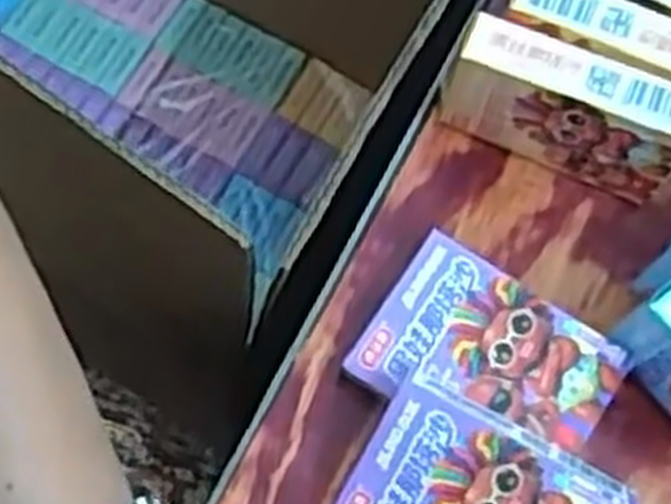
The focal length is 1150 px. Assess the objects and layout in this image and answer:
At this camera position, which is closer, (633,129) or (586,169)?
(633,129)

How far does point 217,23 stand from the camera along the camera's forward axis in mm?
1094

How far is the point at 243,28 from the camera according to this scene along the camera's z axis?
42.90 inches

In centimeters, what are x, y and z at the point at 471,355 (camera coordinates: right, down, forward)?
(5.2, 4.0, 44.7)

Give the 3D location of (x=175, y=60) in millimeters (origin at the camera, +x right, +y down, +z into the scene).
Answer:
(-152, -182, 1089)

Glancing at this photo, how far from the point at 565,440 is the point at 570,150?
0.384ft

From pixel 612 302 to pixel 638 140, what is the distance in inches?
3.00

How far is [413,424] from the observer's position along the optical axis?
0.419m

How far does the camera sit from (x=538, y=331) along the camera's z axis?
1.481 feet

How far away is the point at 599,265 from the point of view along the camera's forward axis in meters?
0.491

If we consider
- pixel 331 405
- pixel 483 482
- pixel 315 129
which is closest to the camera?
pixel 483 482

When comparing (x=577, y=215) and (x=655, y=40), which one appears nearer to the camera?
(x=655, y=40)

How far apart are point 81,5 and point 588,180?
2.400 feet

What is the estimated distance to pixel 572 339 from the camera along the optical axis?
452 millimetres

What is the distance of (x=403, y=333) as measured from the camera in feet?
1.475

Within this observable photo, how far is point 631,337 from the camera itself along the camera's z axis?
0.450 meters

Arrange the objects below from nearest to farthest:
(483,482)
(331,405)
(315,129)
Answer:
(483,482), (331,405), (315,129)

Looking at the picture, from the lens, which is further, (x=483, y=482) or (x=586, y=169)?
(x=586, y=169)

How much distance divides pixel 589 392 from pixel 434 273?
0.242ft

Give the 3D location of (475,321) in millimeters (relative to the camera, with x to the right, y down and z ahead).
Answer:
(54, 27, 450)

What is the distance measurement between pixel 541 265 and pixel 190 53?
0.673 m

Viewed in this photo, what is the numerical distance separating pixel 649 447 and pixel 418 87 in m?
0.179

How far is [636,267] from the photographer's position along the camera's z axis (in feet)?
1.598
